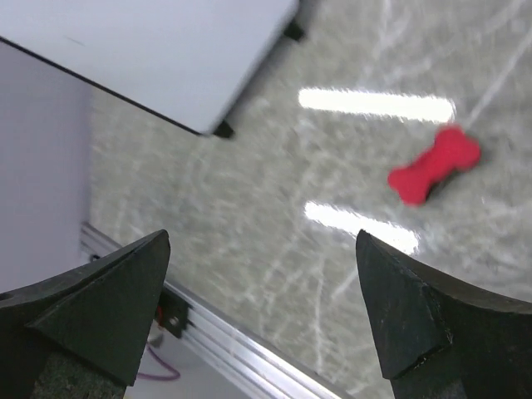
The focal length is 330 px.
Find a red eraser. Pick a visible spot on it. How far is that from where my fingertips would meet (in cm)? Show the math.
Where the fingertips would meet: pixel (260, 238), depth ~ 14.9 cm
Red eraser: pixel (455, 151), depth ~ 25.9 cm
Ahead = object depth - fingertip depth = 25.9 - 14.9 = 11.0 cm
Right of the fingertips ~ 15.1 cm
Down from the fingertips ~ -5.5 cm
Straight-line distance = sqrt(ahead**2 + right**2 + down**2) = sqrt(11.0**2 + 15.1**2 + (-5.5)**2) = 19.5 cm
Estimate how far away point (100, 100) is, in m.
0.651
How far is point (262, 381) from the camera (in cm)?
45.4
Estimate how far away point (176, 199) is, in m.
0.531
